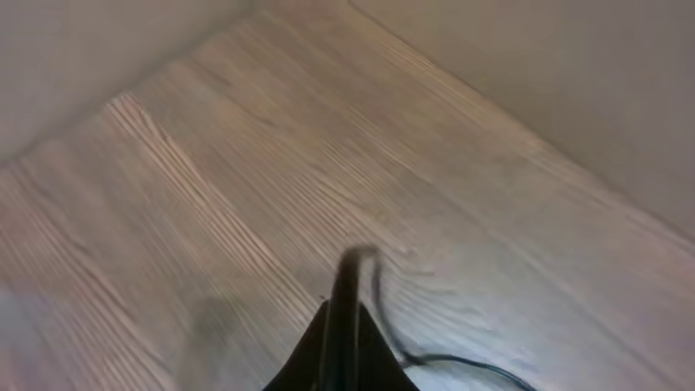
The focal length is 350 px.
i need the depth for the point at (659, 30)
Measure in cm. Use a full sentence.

The estimated depth of the point at (659, 30) from the camera is 32.5 centimetres.

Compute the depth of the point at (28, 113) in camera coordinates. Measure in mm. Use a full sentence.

Seen from the camera, the point at (28, 113) lies at a depth of 478 millimetres.

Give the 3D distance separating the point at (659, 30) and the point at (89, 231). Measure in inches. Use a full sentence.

The straight-line distance between the point at (659, 30) and the point at (89, 231) is 26.0 inches.

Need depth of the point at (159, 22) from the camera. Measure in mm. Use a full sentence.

The range from the camera to the point at (159, 22) is 527 millimetres.

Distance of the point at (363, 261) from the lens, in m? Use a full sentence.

From the viewpoint of this photo, the point at (363, 261) is 0.425 metres away.

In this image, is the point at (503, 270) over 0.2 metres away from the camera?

yes

